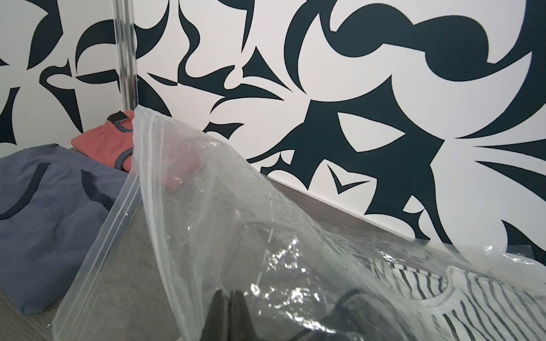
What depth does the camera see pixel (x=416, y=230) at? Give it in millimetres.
531 millimetres

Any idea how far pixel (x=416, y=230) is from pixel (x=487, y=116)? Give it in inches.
8.6 inches

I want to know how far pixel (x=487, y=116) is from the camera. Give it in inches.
16.8 inches

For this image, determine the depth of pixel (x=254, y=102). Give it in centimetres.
53.5 centimetres

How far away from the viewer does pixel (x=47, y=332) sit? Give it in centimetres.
24.4 centimetres

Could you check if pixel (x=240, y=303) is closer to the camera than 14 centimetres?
yes

